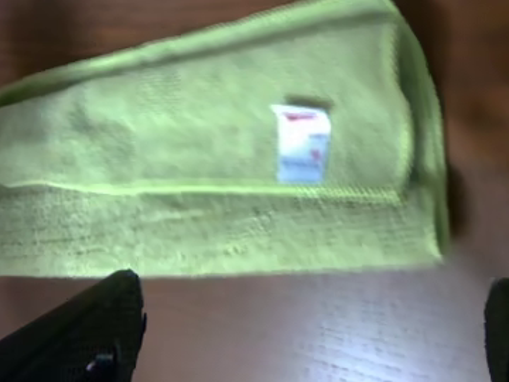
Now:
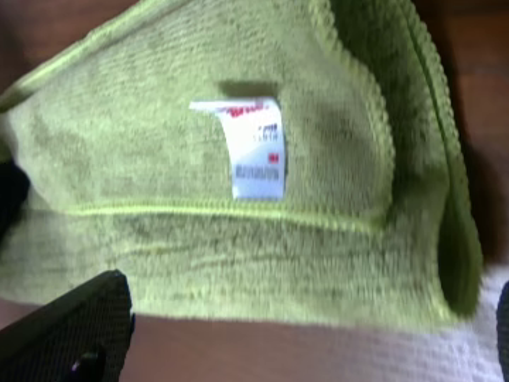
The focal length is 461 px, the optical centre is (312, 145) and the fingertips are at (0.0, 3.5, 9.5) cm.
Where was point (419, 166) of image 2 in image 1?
[424, 168]
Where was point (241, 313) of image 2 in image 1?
[268, 264]
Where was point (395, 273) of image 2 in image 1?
[409, 228]
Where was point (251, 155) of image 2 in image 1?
[295, 151]
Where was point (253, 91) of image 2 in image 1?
[315, 105]
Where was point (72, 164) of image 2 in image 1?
[113, 150]
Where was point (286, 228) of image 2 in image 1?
[320, 199]
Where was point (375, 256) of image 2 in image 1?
[394, 218]
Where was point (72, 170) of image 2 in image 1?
[112, 155]
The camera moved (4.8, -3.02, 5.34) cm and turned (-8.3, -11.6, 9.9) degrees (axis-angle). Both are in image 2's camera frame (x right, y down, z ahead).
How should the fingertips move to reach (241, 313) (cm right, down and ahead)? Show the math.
Same point in image 1: (268, 264)
Lens distortion: small
Without the rotation = (268, 264) rotated by (8.3, 11.6, -9.9) degrees = (376, 193)
Disparity in x = 376 - 241 = 135 px
Pixels from centre = 376 - 312 = 64 px
Depth = (focal length · move right - pixels from centre · move ahead) / disparity = (461 · 4.8 - 64 · 5.34) / 135 = (2212.8 - 341.76) / 135 = 1871.04 / 135 = 13.9 cm
Right of the camera = (x - centre x) · depth / focal length = (241 - 312) · 13.9 / 461 = -2.1 cm
Down from the camera = (y - centre y) · depth / focal length = (313 - 145) · 13.9 / 461 = 5.1 cm
From the fingertips = (right, down, depth) - fingertips = (-2.1, 5.1, 13.9) - (0.0, 3.5, 9.5) = (-2.1, 1.6, 4.4) cm
Between the fingers? no
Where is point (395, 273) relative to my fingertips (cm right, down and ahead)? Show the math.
Same point in image 1: (409, 228)
Lens distortion: small
Without the rotation = (409, 228) rotated by (8.3, 11.6, -9.9) degrees = (518, 137)
Disparity in y = 137 - 273 = -136 px
Pixels from centre = 137 - 145 = -8 px
Depth = (focal length · move down - pixels from centre · move ahead) / disparity = (461 · (-3.02) - (-8) · 5.34) / (-136) = (-1392.22 - (-42.72)) / (-136) = -1349.5 / (-136) = 9.9 cm
Right of the camera = (x - centre x) · depth / focal length = (395 - 312) · 9.9 / 461 = 1.8 cm
Down from the camera = (y - centre y) · depth / focal length = (273 - 145) · 9.9 / 461 = 2.7 cm
From the fingertips = (right, down, depth) - fingertips = (1.8, 2.7, 9.9) - (0.0, 3.5, 9.5) = (1.8, -0.8, 0.4) cm
Between the fingers? maybe
